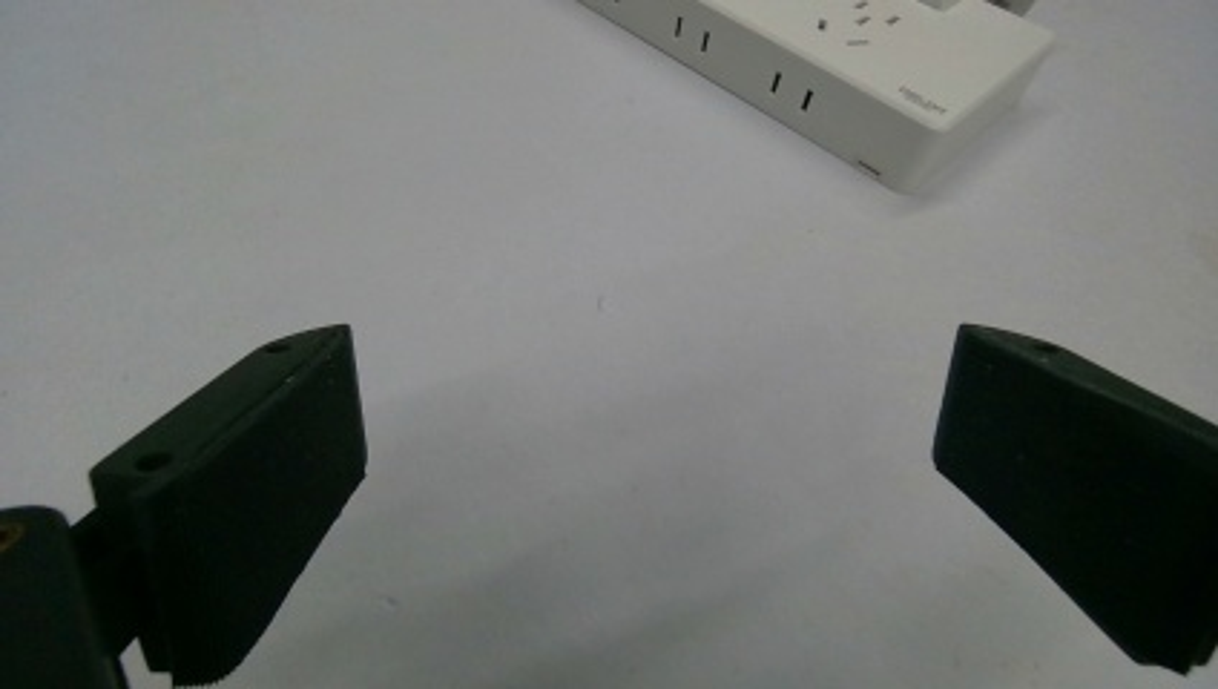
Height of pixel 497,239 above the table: 0 mm.
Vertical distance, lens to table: 127 mm.
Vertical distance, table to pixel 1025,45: 24 mm.
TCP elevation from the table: 30 mm.
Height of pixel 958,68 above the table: 24 mm.
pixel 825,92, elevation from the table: 16 mm.
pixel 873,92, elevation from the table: 23 mm.
